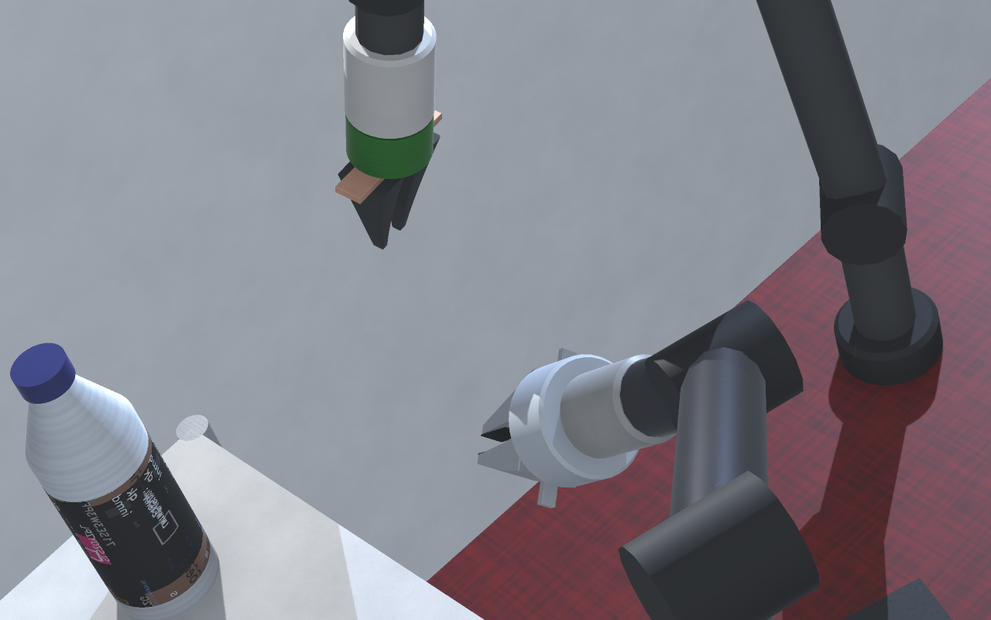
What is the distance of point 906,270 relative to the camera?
5.053ft

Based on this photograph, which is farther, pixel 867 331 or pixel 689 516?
pixel 867 331

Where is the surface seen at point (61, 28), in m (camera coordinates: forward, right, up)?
(1.479, -0.301, 0.195)

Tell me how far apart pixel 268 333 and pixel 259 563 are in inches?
21.67

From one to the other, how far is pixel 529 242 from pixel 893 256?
45.5 centimetres

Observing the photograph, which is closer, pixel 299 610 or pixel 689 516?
pixel 689 516

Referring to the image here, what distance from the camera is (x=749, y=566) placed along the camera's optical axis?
935 millimetres

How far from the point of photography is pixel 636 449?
4.404 ft

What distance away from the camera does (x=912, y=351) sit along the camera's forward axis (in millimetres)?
1556

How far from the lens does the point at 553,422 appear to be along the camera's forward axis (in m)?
1.314

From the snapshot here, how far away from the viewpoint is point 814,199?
214.7 cm

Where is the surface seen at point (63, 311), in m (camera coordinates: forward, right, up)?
(1.581, -0.321, -0.001)

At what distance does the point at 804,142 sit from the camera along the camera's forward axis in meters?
2.097

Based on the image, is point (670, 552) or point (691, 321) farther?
point (691, 321)

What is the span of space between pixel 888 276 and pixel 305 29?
1.562 feet

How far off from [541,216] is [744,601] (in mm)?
976

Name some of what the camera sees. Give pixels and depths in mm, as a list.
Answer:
- bottle [113,489]: 1108 mm

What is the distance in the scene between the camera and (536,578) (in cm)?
154.3
